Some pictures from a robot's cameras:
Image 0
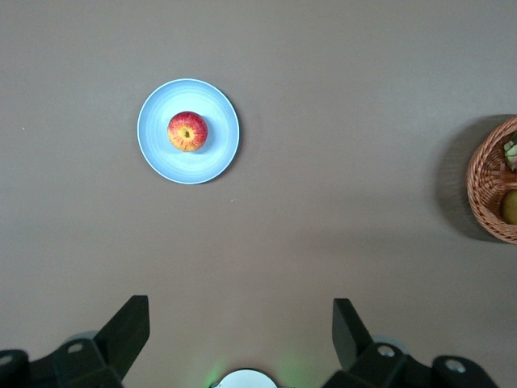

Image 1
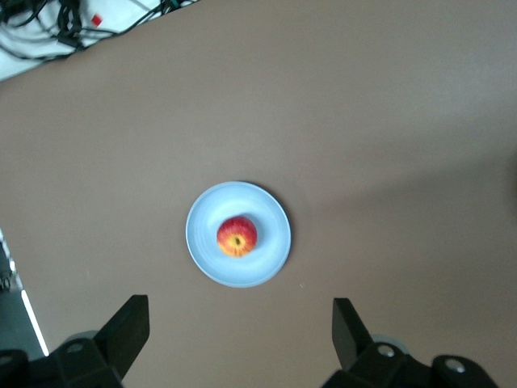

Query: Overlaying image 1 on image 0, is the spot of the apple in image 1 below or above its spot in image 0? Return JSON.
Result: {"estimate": "below"}
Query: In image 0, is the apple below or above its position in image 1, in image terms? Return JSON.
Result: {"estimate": "above"}
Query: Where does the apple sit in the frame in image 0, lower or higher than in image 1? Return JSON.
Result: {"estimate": "higher"}
